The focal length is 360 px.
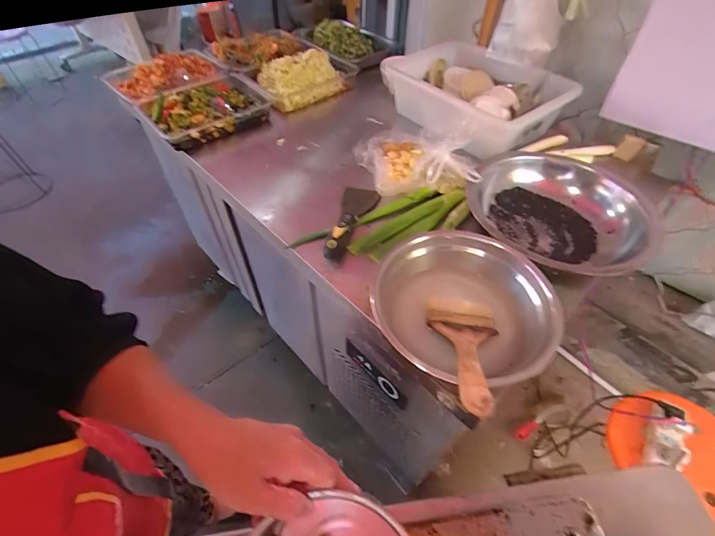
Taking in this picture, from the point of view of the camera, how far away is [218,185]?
724mm

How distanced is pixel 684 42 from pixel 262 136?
0.924 meters

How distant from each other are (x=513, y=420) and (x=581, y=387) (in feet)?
0.933

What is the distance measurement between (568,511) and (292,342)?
75.4 centimetres

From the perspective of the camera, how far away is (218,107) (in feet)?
2.679

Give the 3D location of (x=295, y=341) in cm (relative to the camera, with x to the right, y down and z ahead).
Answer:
(-17.8, 21.0, 103.4)

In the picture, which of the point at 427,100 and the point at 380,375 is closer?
the point at 380,375

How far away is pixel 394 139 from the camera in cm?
72.7

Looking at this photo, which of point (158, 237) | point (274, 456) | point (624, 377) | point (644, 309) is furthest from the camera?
point (158, 237)

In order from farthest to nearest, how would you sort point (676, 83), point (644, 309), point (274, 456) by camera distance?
1. point (644, 309)
2. point (676, 83)
3. point (274, 456)

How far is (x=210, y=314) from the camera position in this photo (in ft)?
4.721

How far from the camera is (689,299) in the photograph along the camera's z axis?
3.025ft

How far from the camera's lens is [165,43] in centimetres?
202.5

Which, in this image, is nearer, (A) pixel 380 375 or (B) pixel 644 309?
(A) pixel 380 375

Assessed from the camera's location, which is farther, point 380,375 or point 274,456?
point 380,375

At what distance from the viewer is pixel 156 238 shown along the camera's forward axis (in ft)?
6.048

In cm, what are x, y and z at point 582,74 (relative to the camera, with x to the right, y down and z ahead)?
(57.3, -49.4, 91.9)

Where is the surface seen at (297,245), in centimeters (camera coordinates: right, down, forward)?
(-10.0, -3.8, 60.7)

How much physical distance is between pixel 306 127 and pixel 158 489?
82.1 centimetres

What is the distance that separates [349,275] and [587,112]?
2.589 feet

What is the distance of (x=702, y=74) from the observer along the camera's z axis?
0.836 meters

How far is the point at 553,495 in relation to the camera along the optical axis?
490 mm

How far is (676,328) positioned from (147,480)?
3.917ft
